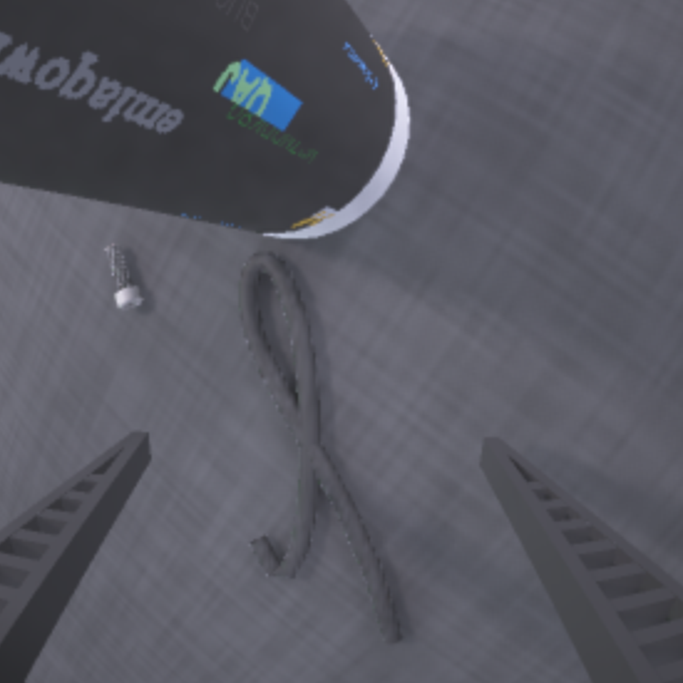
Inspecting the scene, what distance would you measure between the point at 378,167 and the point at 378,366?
0.184 feet

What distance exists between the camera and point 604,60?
12.1 centimetres

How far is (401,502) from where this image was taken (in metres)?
0.153

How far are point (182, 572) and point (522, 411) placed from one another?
13.9cm

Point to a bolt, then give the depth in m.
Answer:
(122,276), 0.176 m

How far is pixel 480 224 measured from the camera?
0.139 metres

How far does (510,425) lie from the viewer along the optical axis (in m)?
0.140

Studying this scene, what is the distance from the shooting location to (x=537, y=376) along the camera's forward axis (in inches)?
5.39

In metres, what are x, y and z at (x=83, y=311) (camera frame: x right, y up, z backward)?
(-0.103, 0.011, -0.193)

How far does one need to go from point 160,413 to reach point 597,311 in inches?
5.79

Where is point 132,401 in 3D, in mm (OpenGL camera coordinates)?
(-78, -23, -186)

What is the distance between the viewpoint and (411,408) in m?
0.150

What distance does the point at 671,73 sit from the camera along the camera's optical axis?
0.115m

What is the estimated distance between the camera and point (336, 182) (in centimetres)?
12.0
